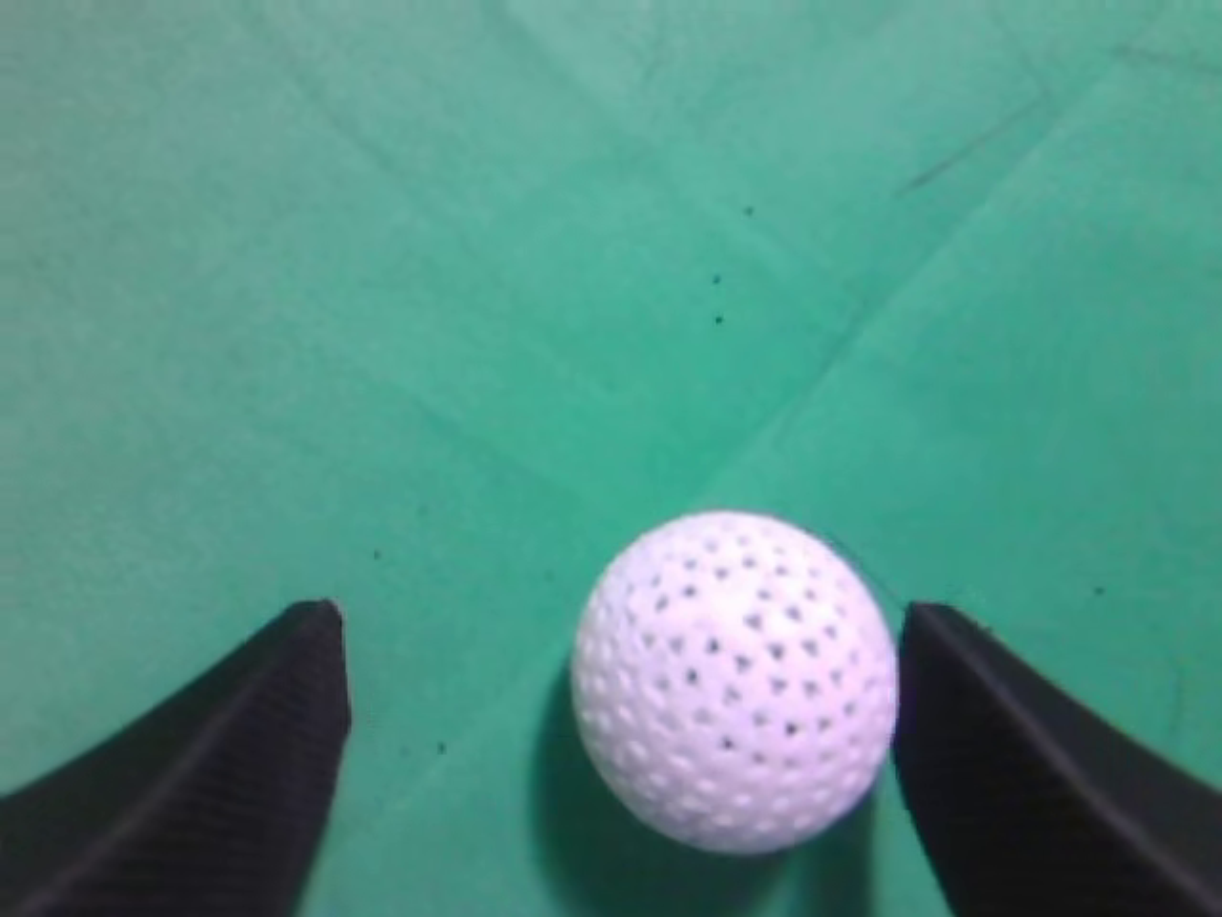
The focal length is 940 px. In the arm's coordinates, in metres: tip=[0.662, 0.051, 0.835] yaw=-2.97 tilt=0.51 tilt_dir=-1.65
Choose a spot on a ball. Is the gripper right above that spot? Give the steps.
Ball: pixel (737, 681)
Going straight down, the gripper lands at: (628, 674)
Offset right in the image ≈ 0.009 m
Offset up in the image ≈ 0.001 m
Image right, in the arm's axes = (cos(yaw), sin(yaw)) = (cos(-2.97), sin(-2.97)) = (-0.985, -0.171)
Image up, in the arm's axes = (-sin(yaw), cos(yaw)) = (0.171, -0.985)
Move = offset right × image right + offset up × image up = 0.009 × (-0.985, -0.171) + 0.001 × (0.171, -0.985) = (-0.009, -0.003) m
Goal = tip + move = (0.662, 0.051) + (-0.009, -0.003) = (0.653, 0.048) m
Distance to move = √((-0.009)² + (-0.003)²) = 0.009 m
Lined up (within 0.02 m)? 0.009 < 0.02, so yes
